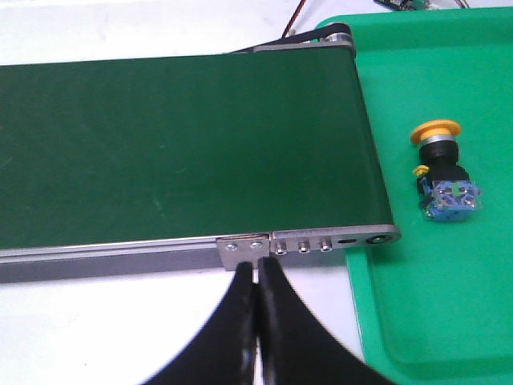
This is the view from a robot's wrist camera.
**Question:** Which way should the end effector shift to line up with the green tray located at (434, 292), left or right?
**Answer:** right

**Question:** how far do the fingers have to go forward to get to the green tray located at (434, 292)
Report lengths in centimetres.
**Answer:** 14.6

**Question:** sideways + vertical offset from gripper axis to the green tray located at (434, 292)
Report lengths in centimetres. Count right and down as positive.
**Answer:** [12.7, 10.5]

